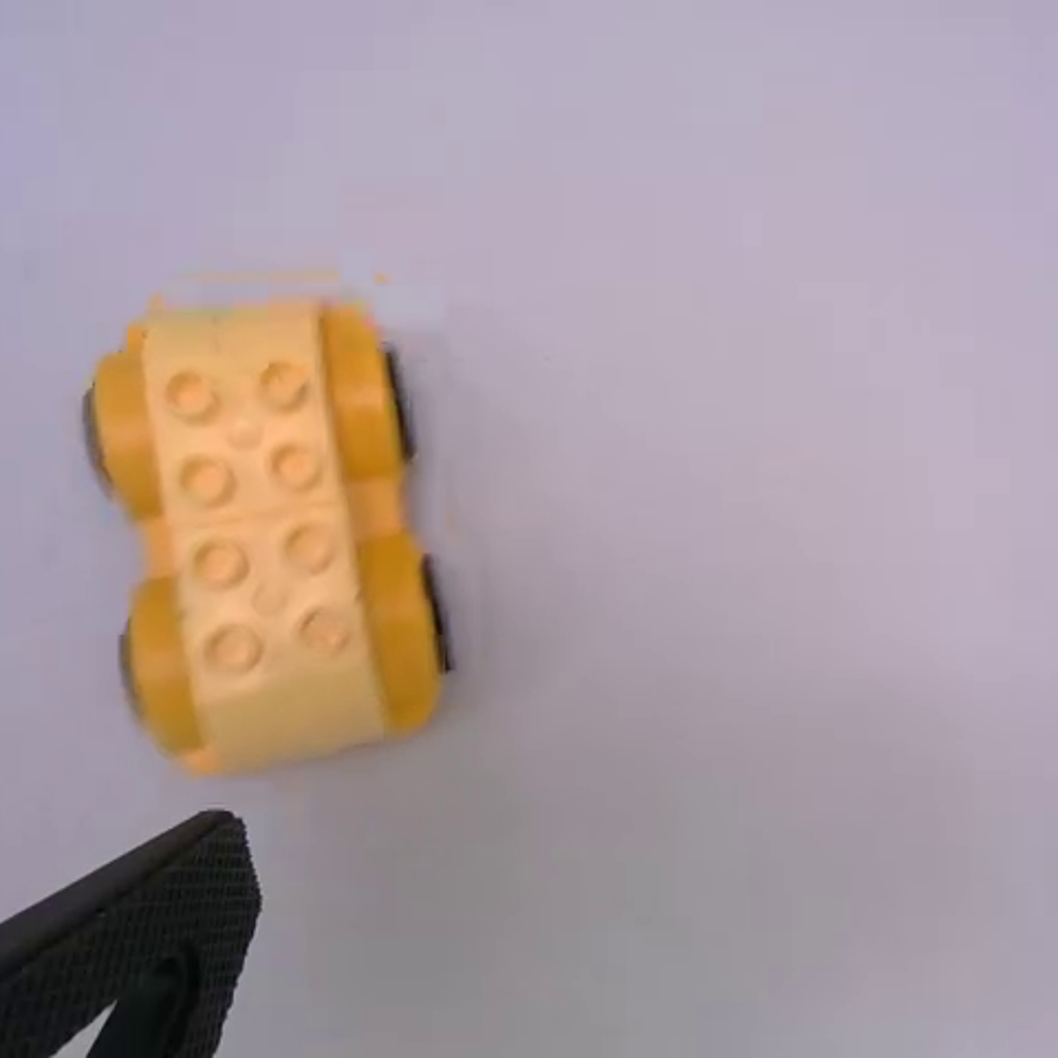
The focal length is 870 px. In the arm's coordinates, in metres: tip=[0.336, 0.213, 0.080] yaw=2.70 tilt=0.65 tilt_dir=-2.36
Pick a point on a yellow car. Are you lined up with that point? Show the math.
Yellow car: pixel (247, 430)
Spot straight below the gripper: (542, 759)
Offset right in the image ~ -0.062 m
Offset up in the image ~ 0.065 m
Image right, in the arm's axes = (cos(yaw), sin(yaw)) = (cos(2.70), sin(2.70)) = (-0.904, 0.427)
Image up, in the arm's axes = (-sin(yaw), cos(yaw)) = (-0.427, -0.904)
Move = offset right * image right + offset up * image up = -0.062 * (-0.904, 0.427) + 0.065 * (-0.427, -0.904) = (0.028, -0.085) m
Target = tip + move = (0.336, 0.213) + (0.028, -0.085) = (0.364, 0.128) m
Distance to move = sqrt(0.028**2 + (-0.085)**2) = 0.089 m
Lined up (within 0.02 m)? 0.089 >= 0.02, so no
